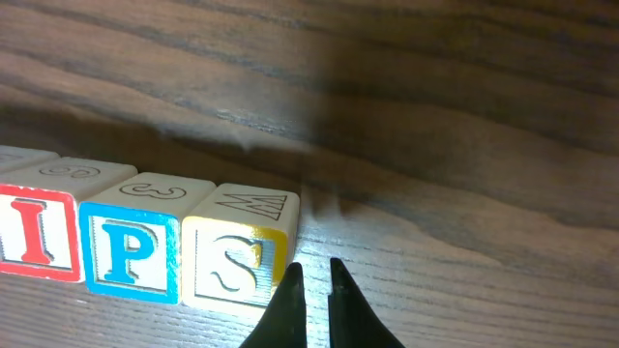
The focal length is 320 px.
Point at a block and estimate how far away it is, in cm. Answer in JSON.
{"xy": [44, 188], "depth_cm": 8.8}
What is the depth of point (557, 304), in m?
0.12
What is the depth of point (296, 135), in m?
0.11
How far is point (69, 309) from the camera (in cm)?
13.6
